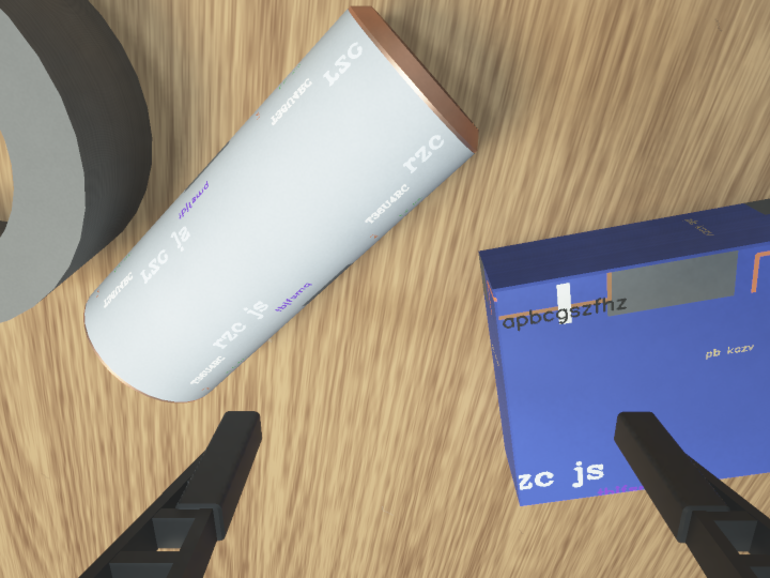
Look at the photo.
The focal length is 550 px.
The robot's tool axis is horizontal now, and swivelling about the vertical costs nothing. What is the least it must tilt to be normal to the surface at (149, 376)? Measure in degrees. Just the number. 83
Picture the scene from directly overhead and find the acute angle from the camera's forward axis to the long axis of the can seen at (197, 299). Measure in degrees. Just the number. 46
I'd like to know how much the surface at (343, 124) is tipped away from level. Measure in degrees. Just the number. 18
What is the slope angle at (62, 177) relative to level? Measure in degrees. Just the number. 0
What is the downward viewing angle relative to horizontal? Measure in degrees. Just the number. 63
